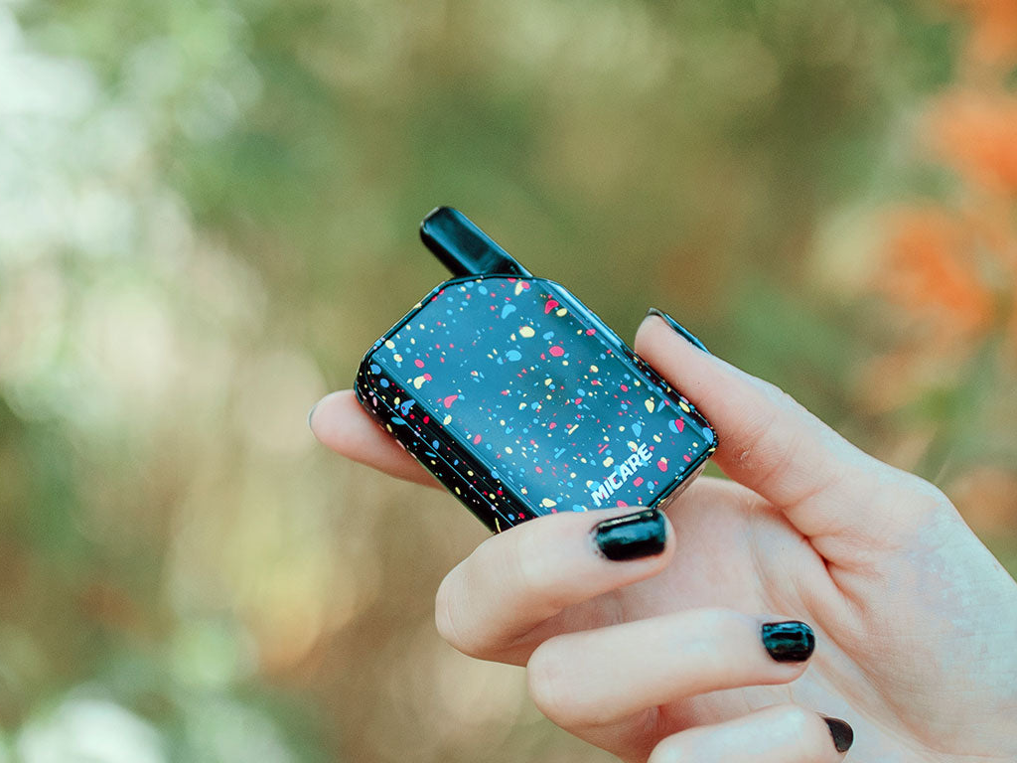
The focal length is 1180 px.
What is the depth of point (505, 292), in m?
0.207
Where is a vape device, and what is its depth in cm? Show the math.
Location: (525, 393)
Edge pixels: (404, 319), (679, 487)
Size in the image = sqrt((679 - 404)**2 + (487 - 319)**2) = 322 px
Physical size ~ 5.5 cm
Depth = focal length * physical size / size in the image = 1180 * 5.5 / 322 = 20.2 cm
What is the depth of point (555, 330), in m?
0.206
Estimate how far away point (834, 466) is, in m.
0.201
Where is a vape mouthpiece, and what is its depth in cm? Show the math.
Location: (465, 245)
Edge pixels: (422, 221), (529, 275)
Size in the image = sqrt((529 - 422)**2 + (275 - 221)**2) = 120 px
Physical size ~ 2.2 cm
Depth = focal length * physical size / size in the image = 1180 * 2.2 / 120 = 21.6 cm
